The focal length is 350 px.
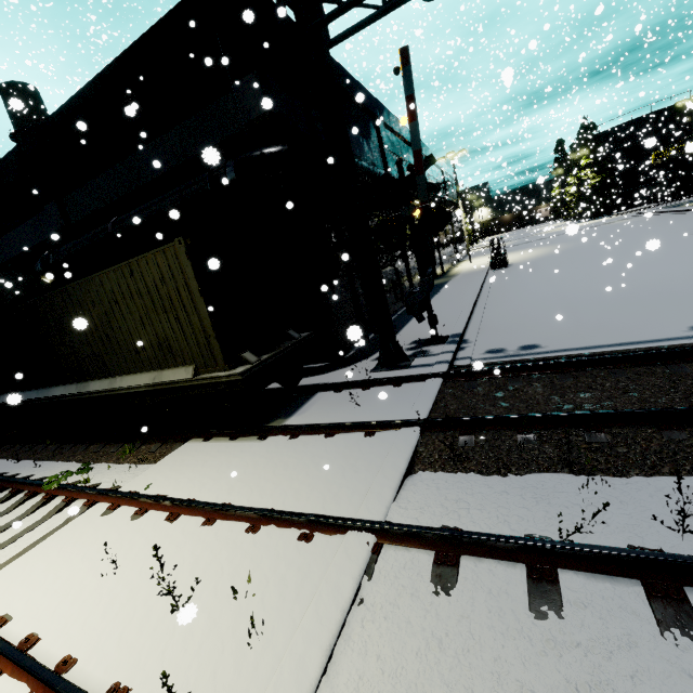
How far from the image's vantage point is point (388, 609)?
302cm

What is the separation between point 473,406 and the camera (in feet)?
20.3

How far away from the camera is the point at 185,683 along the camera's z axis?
279cm

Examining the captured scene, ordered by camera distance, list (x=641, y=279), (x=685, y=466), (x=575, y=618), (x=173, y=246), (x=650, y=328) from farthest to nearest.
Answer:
(x=641, y=279)
(x=650, y=328)
(x=173, y=246)
(x=685, y=466)
(x=575, y=618)

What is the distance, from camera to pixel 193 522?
15.9ft

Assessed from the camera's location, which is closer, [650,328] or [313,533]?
[313,533]

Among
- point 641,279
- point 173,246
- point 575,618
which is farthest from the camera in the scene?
point 641,279

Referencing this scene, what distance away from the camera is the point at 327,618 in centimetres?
298

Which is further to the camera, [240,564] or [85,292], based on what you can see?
[85,292]

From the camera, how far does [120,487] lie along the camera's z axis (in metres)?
6.56

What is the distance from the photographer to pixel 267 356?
7.34 metres

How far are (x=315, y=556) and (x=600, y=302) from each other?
38.1ft

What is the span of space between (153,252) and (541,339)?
936cm

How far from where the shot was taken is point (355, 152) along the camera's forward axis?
15.7m

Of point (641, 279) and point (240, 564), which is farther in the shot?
point (641, 279)

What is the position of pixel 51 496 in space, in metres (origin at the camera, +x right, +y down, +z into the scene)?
(-5.83, 2.96, 6.84)

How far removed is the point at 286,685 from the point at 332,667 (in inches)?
14.6

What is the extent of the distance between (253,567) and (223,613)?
1.67ft

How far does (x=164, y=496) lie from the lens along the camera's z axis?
539 cm

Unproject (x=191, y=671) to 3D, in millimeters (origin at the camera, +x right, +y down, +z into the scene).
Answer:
(-1289, 2700, 2875)

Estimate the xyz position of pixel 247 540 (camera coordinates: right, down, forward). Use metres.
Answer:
(-1.20, 2.36, 4.21)

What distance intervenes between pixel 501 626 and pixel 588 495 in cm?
181

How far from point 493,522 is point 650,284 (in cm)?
1228
